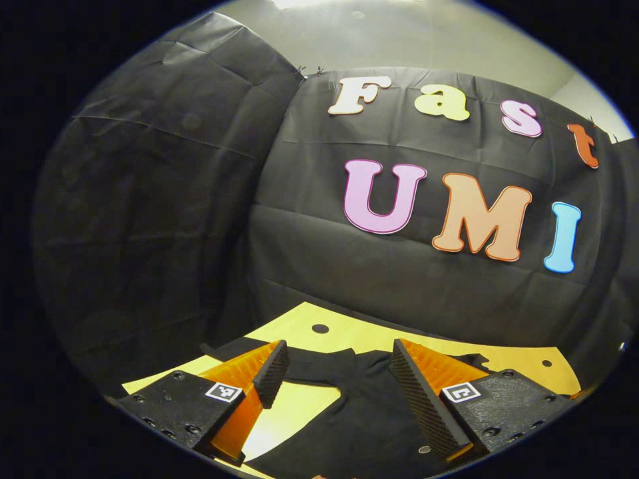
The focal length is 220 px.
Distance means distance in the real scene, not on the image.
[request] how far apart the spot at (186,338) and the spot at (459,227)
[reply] about 107.7 cm
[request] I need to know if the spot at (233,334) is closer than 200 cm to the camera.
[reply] yes
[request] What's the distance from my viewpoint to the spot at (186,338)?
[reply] about 59.1 cm
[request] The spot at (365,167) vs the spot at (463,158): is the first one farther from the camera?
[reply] yes
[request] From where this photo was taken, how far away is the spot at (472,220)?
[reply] about 56.0 cm
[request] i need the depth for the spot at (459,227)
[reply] about 58.7 cm
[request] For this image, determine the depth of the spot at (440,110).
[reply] about 57.9 cm
